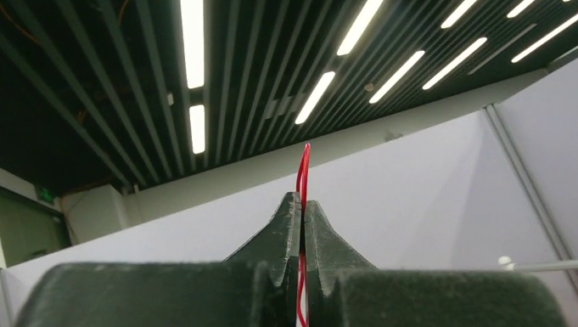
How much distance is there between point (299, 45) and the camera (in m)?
2.629

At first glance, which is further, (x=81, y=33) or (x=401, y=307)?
(x=81, y=33)

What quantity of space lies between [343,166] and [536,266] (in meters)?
0.475

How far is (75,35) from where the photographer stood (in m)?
1.733

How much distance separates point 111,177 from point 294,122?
181.3 centimetres

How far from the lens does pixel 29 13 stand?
61.43 inches

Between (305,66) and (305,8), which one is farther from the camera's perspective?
(305,66)

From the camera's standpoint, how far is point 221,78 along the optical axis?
8.644 ft

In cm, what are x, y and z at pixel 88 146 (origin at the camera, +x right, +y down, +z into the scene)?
(-151.6, -13.0, 282.9)

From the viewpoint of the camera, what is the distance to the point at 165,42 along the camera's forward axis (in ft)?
6.920

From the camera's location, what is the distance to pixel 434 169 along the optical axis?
91.7cm

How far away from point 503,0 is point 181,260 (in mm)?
3276

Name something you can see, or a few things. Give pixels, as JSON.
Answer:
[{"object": "thin red cable", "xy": [305, 165]}]

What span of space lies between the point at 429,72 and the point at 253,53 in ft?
6.887

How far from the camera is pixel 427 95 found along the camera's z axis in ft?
14.050

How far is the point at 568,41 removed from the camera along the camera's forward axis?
4.050 meters

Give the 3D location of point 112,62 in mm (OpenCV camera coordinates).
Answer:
(-1001, -574, 2108)

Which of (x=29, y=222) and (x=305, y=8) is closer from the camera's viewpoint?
(x=305, y=8)
